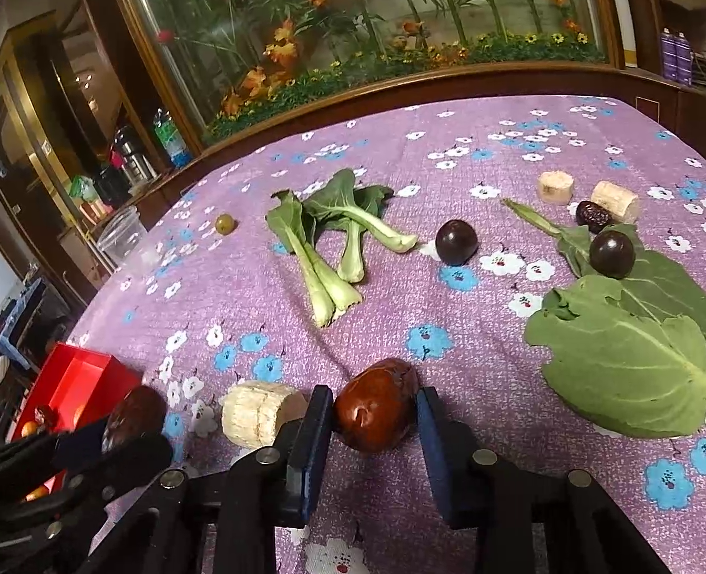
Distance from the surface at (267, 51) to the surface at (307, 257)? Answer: roughly 119.1cm
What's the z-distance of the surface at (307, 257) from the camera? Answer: Roughly 22.7cm.
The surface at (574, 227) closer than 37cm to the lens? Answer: yes
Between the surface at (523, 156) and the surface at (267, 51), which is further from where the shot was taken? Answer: Probably the surface at (267, 51).
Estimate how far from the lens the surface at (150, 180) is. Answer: The surface at (150, 180) sits about 138.7cm away.
